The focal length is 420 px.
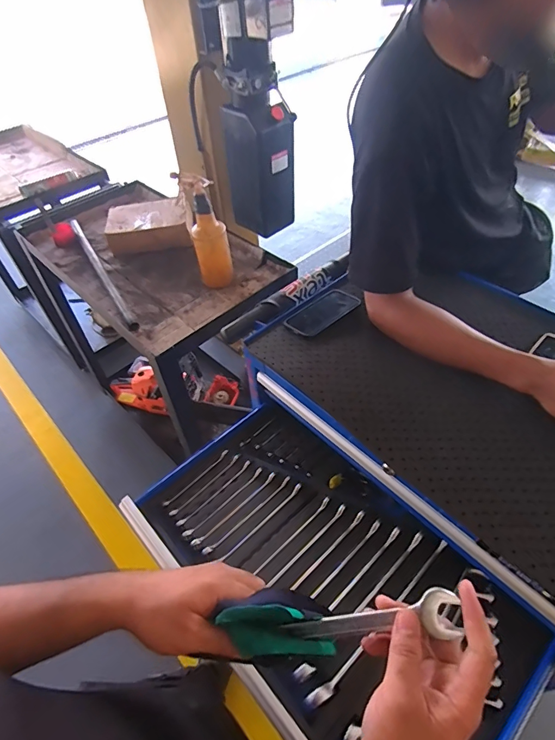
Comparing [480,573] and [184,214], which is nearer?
[480,573]

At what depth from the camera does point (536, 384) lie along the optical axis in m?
0.631

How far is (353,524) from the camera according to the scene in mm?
692

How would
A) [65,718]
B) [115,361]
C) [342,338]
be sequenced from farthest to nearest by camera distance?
[115,361]
[342,338]
[65,718]

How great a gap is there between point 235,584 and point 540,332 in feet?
2.180

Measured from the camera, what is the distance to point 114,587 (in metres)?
0.379

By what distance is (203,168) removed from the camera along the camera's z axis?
1630mm

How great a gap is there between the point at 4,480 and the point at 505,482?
205.9 centimetres

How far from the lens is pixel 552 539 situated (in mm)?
525

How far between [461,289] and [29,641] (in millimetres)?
809

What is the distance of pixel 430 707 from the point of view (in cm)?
29.5

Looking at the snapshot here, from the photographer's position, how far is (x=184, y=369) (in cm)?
163.1

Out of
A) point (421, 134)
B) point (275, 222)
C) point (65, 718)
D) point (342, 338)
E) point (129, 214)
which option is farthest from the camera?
point (275, 222)

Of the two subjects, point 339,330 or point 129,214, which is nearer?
point 339,330

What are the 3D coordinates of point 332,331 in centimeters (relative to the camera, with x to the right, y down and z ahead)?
(10.2, -7.1, 77.3)

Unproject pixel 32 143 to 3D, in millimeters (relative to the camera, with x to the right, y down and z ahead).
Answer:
(-1155, -1068, 1979)

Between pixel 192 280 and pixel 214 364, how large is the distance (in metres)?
0.795

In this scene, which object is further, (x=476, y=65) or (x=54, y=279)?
(x=54, y=279)

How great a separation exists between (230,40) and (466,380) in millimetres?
1202

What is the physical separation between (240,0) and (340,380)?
1121mm

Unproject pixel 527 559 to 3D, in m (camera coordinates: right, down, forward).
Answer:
(0.301, 0.229, 0.506)

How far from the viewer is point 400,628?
0.328 m

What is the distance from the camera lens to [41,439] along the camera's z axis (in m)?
1.941
